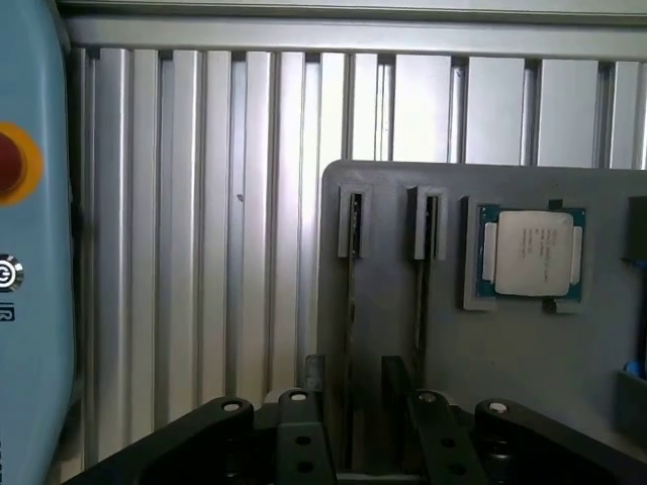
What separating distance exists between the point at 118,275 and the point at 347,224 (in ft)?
0.43

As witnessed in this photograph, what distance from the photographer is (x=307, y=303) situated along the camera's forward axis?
0.22 metres

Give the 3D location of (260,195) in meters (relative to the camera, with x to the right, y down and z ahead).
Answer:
(-0.034, -0.029, 0.221)

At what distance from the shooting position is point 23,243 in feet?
0.59

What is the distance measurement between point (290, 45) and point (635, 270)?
22.1cm

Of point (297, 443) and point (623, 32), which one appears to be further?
point (623, 32)

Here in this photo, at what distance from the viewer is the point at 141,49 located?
219mm

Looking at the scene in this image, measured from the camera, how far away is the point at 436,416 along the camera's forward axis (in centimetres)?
9.5

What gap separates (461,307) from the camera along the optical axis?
21.0cm

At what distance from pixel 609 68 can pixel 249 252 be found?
0.22m

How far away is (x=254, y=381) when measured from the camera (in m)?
0.22

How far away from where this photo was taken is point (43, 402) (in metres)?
0.18

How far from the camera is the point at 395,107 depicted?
0.22 m

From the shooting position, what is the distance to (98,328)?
223 millimetres

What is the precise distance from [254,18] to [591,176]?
0.20 metres

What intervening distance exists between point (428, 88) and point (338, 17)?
0.07 m

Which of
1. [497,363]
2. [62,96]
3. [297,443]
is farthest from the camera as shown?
[497,363]

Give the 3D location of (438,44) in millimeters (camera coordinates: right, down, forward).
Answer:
(63, -110, 214)

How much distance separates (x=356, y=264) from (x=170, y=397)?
13.0cm

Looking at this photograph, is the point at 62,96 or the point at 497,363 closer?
the point at 62,96

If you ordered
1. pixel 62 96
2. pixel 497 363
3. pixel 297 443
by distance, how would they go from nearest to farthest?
pixel 297 443 → pixel 62 96 → pixel 497 363

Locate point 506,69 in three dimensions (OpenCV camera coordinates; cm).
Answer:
(10.0, -9.7, 21.5)

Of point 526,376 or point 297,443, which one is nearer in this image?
point 297,443
